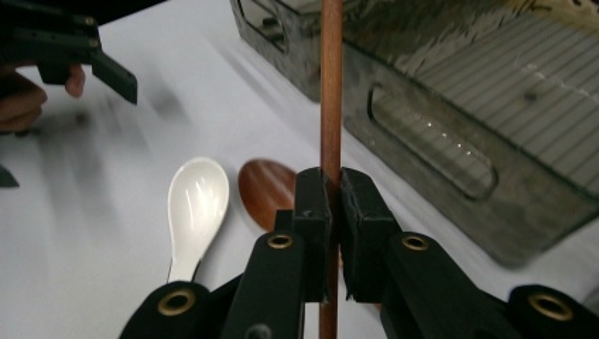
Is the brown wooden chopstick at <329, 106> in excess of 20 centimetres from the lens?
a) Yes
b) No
b
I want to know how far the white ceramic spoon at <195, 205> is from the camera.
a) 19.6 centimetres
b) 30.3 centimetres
a
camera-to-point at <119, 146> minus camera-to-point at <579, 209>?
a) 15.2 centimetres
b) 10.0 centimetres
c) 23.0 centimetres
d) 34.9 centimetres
a
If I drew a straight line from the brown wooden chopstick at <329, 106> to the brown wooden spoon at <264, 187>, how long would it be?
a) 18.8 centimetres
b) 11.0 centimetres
b
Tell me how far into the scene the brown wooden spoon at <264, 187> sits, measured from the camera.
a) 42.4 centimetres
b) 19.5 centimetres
b
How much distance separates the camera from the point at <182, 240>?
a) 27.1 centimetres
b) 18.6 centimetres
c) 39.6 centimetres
b
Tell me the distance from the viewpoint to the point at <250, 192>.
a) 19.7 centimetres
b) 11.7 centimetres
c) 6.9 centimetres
a
